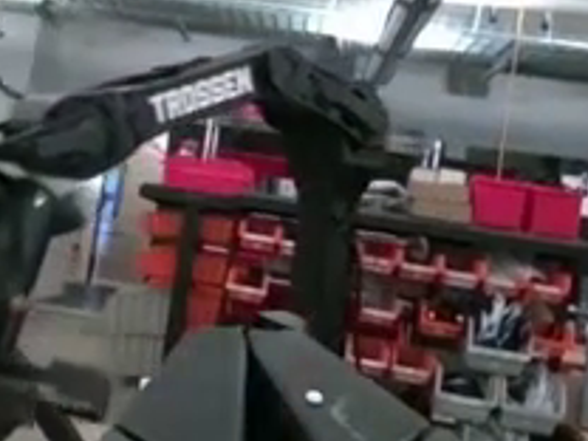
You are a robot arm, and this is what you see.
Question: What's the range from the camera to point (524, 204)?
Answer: Point (524, 204) sits 7.5 feet from the camera.

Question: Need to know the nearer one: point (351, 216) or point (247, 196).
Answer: In this photo, of point (351, 216) and point (247, 196), the one closer to the camera is point (351, 216).

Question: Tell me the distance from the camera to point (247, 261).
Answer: From the look of it, point (247, 261) is 7.6 feet from the camera.

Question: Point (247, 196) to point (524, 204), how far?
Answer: The distance of point (247, 196) from point (524, 204) is about 2.2 feet.

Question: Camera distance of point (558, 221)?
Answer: Measured from the camera, point (558, 221) is 7.5 feet away.

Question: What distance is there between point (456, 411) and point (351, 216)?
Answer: The distance from point (456, 411) to point (351, 216) is 4.9 feet.

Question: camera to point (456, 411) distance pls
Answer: The range from the camera to point (456, 411) is 7.1 feet.

